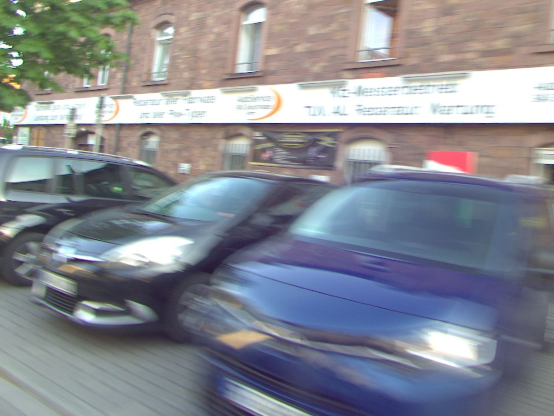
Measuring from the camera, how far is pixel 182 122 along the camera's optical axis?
14.8 m

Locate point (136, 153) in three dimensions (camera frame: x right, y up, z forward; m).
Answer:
(-4.88, 1.87, 16.73)

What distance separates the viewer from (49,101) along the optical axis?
21742 mm

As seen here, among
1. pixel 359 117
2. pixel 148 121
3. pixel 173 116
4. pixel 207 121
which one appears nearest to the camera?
pixel 359 117

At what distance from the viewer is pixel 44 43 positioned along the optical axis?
11.3 meters

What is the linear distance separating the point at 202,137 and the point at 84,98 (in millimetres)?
7865

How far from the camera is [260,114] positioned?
489 inches

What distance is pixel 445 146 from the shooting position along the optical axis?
895 centimetres

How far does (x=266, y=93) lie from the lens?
1236 centimetres

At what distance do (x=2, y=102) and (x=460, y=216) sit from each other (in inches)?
340

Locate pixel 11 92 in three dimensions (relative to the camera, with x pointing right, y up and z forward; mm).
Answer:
(-5197, 2216, 9717)

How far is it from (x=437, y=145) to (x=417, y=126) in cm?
66

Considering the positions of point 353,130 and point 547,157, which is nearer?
point 547,157

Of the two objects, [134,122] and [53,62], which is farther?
[134,122]

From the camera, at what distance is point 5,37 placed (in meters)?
9.49

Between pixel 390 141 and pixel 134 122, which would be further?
pixel 134 122

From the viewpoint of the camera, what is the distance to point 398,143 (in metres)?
9.72

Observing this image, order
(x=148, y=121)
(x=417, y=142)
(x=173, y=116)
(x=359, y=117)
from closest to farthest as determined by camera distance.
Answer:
(x=417, y=142)
(x=359, y=117)
(x=173, y=116)
(x=148, y=121)

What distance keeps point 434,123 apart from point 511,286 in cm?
718

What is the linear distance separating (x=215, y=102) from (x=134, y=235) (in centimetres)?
1021

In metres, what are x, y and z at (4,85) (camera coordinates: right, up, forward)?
(-5.59, 2.45, 10.19)

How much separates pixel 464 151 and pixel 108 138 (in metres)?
13.9

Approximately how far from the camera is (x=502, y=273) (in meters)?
2.40
